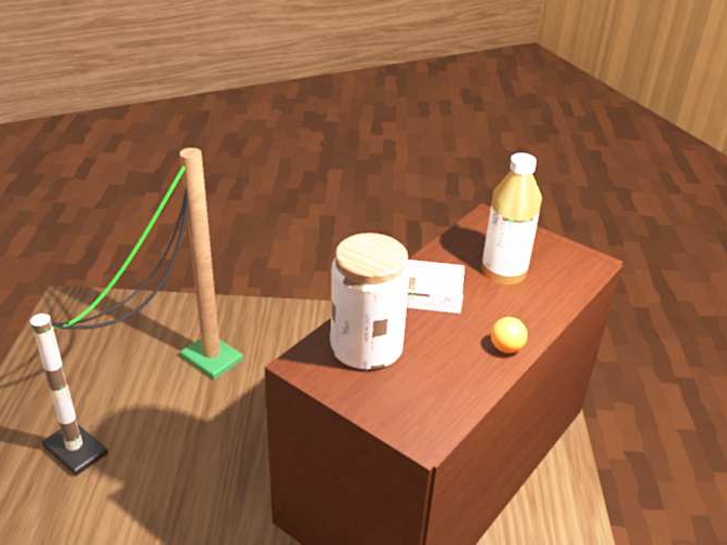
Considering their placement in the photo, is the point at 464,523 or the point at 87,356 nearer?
the point at 464,523

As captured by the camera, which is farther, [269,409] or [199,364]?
[199,364]

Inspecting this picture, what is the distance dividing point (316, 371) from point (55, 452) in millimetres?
497

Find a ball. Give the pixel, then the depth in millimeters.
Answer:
(509,335), 944 millimeters

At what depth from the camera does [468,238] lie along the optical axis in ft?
3.831

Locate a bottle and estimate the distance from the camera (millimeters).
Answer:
(512, 223), 1023 millimeters

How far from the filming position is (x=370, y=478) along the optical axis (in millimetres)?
900

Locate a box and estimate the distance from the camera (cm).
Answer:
[435,287], 102.5 cm

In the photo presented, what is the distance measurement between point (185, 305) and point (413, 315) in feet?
2.013

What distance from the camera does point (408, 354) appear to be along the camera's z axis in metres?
0.962

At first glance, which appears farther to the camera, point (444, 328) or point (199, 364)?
point (199, 364)

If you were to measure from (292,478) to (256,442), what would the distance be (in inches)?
8.86

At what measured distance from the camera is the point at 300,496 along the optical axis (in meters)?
1.027

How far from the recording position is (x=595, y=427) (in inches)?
85.75

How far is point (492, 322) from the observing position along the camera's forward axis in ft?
3.332

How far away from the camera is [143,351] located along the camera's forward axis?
138.3 cm

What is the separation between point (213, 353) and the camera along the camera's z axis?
1.350m

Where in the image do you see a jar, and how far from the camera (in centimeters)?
[368,301], 86.9 centimeters

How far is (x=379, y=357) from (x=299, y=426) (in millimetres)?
130

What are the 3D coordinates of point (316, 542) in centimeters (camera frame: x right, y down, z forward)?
(-6.3, 35.9, 105.7)

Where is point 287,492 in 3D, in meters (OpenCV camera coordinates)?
(-0.100, 0.290, 1.044)
